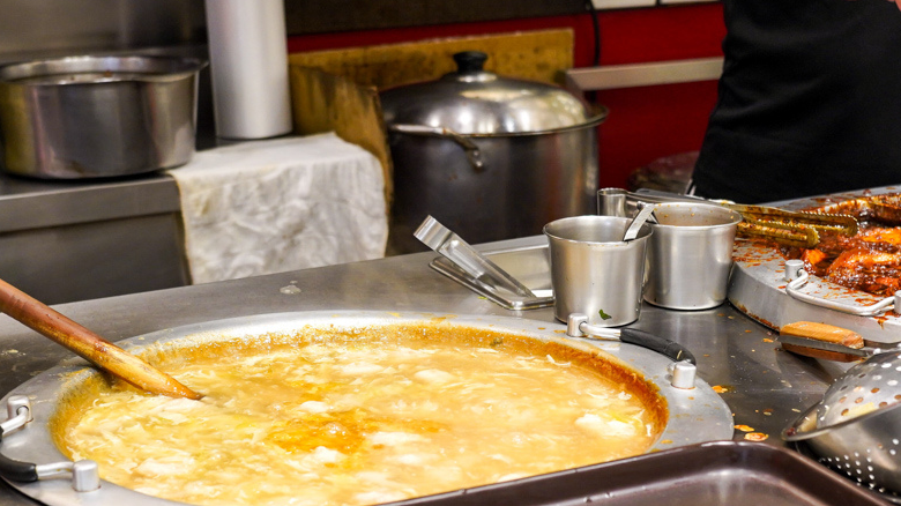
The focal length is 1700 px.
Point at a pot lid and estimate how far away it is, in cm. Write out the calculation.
Position in the image: (484, 102)
Opposite edges: (380, 97), (602, 111)
Span in pixels = sqrt((602 - 380)^2 + (111 - 97)^2) = 222 px
Actual span: about 35.8 cm
Depth = focal length * actual span / span in pixels = 1700 * 35.8 / 222 = 274.1 cm
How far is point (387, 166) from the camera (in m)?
2.689
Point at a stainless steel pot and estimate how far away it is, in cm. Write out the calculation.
Position in the image: (489, 154)
Opposite edges: (392, 156), (595, 154)
Span in pixels = sqrt((595 - 392)^2 + (156 - 154)^2) = 203 px
Actual span: about 32.7 cm
Depth = focal length * actual span / span in pixels = 1700 * 32.7 / 203 = 273.8 cm
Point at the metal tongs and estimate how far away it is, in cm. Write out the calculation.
Position in the image: (750, 213)
Opposite edges: (597, 196), (854, 231)
Span in pixels = sqrt((854 - 597)^2 + (231 - 196)^2) = 259 px
Actual span: about 29.2 cm
Depth = focal length * actual span / span in pixels = 1700 * 29.2 / 259 = 191.7 cm
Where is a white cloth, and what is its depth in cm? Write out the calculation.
Position in the image: (280, 206)
Opposite edges: (183, 217), (381, 196)
Span in pixels = sqrt((381 - 183)^2 + (217 - 196)^2) = 199 px
Actual span: about 31.8 cm
Depth = focal length * actual span / span in pixels = 1700 * 31.8 / 199 = 271.7 cm
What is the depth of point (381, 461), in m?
1.590
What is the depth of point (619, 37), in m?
3.410
